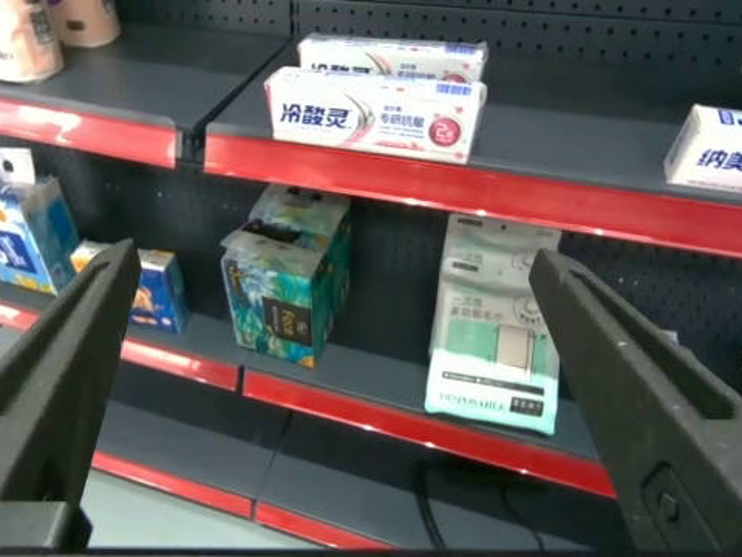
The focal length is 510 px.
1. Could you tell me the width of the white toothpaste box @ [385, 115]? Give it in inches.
2.5 in, roughly.
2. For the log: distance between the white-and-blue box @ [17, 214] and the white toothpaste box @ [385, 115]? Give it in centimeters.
Around 61.2 cm.
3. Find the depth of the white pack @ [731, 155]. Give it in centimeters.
Roughly 41.2 cm from the viewpoint.
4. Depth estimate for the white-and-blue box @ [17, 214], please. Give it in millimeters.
It's 786 mm away.
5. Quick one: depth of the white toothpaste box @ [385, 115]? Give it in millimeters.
Estimated at 453 mm.
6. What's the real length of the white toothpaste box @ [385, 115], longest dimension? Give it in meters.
That's around 0.190 m.
